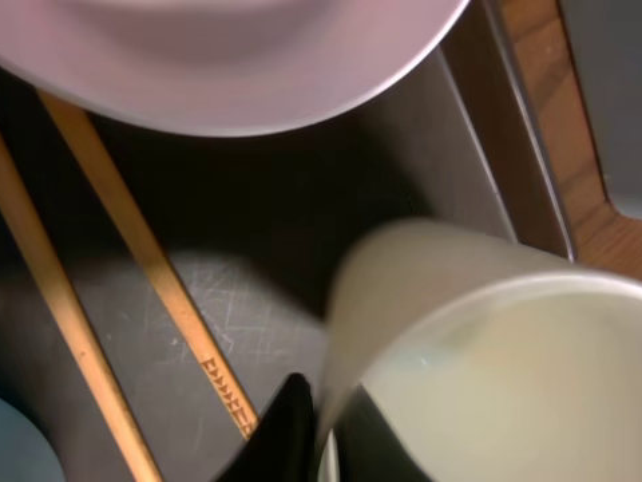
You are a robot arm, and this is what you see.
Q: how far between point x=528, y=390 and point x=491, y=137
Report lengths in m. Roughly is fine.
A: About 0.09 m, straight-line.
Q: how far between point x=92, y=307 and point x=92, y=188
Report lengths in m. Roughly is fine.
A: About 0.03 m, straight-line.
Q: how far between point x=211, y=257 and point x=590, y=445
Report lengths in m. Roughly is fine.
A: About 0.12 m, straight-line.
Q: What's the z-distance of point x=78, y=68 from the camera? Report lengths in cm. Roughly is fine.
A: The camera is 8 cm from point x=78, y=68.
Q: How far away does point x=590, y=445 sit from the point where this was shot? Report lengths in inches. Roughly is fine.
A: It's about 4 in away.
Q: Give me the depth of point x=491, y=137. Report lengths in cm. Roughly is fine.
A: 16 cm.
